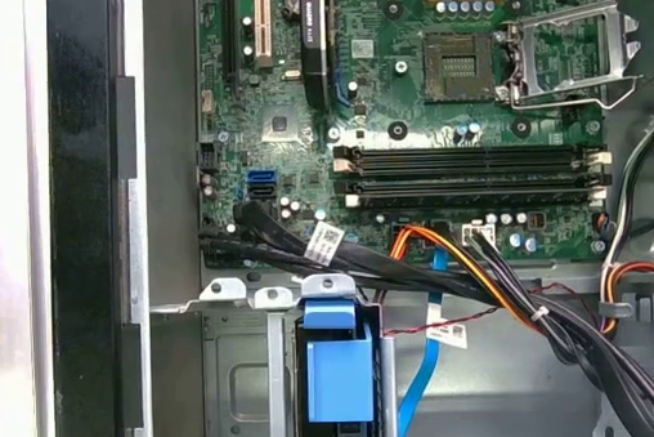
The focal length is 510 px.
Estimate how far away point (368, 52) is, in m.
0.315
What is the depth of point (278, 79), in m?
0.313
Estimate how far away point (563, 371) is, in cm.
32.6
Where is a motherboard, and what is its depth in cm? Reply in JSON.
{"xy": [355, 110], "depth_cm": 31.1}
